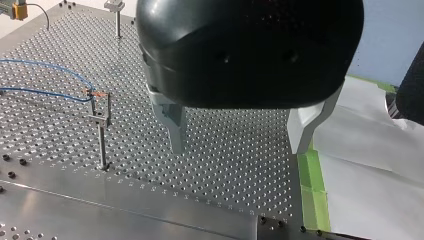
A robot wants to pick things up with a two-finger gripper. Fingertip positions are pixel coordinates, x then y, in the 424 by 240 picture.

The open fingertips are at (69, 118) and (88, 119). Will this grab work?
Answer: No

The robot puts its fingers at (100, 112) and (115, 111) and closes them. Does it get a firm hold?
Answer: Yes

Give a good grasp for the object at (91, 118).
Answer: [[72, 103], [124, 104]]

